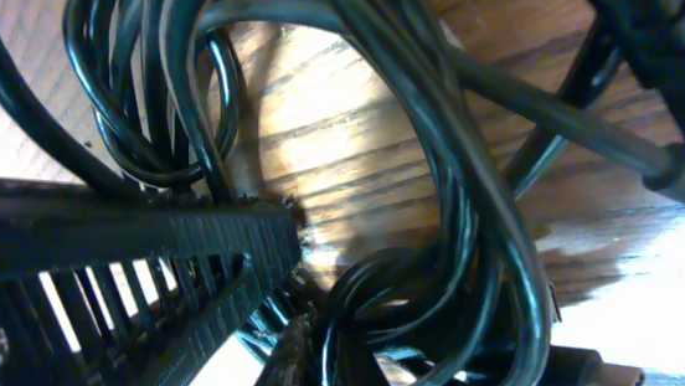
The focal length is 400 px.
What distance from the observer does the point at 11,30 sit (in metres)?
0.129

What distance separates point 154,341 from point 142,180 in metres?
0.038

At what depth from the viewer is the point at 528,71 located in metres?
0.070

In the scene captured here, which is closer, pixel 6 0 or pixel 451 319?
pixel 451 319

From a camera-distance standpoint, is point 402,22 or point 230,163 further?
point 230,163

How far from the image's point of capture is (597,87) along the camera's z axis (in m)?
0.063

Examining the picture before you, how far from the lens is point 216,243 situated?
0.087 metres

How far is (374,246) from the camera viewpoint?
10.2 cm

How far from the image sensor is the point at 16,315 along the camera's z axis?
6.2 centimetres

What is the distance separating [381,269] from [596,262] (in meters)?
0.044

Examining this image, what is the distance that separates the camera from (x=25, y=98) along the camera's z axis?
0.062 meters

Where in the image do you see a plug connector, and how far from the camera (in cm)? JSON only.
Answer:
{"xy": [597, 377], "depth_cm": 8.1}

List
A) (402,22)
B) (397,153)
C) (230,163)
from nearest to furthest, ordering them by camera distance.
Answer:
(402,22) < (397,153) < (230,163)

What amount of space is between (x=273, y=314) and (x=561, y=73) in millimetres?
93

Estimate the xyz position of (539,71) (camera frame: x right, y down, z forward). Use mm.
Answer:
(33, -21, 69)

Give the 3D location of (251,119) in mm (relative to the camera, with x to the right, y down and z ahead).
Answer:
(-23, -18, 101)

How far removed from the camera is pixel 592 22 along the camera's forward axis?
61mm

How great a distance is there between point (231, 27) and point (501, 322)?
8.8 cm
